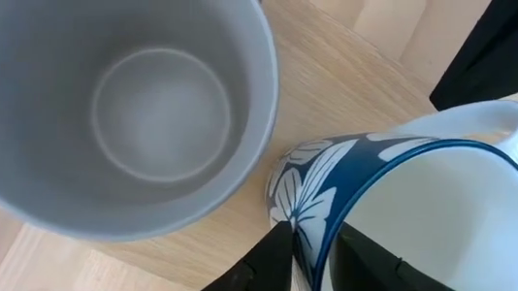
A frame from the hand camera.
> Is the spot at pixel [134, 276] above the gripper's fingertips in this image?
Nope.
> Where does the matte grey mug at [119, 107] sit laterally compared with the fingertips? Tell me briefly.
Maybe 102 mm to the left.
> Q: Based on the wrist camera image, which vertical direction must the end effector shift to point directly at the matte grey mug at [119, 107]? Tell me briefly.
Move the hand up.
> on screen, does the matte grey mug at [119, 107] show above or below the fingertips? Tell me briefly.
The matte grey mug at [119, 107] appears above the fingertips in the photo.
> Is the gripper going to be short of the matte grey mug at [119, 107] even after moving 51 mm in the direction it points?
Yep.
